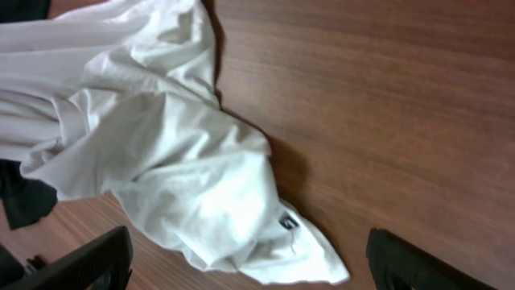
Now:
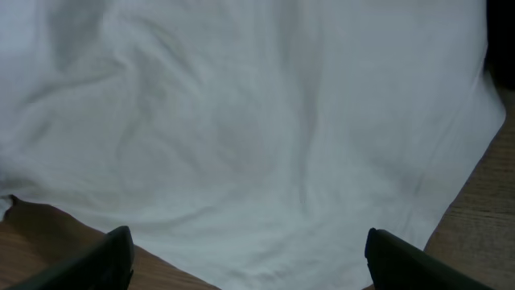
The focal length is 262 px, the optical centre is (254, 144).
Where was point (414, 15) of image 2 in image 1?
out of view
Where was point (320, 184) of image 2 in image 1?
hidden
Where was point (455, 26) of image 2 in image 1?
out of view
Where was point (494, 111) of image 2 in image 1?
out of view
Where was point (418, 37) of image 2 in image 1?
out of view
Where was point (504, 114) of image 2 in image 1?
out of view
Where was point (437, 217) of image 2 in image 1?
out of view
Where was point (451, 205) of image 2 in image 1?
out of view
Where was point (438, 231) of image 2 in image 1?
out of view
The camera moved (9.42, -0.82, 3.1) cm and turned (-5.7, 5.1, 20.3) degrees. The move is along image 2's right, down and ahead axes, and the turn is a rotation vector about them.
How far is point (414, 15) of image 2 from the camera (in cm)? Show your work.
In image 1: out of view, so can't triangulate
Estimated depth: about 15.4 cm
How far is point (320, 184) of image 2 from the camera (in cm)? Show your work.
In image 1: hidden, so can't triangulate
Estimated depth: about 20.4 cm
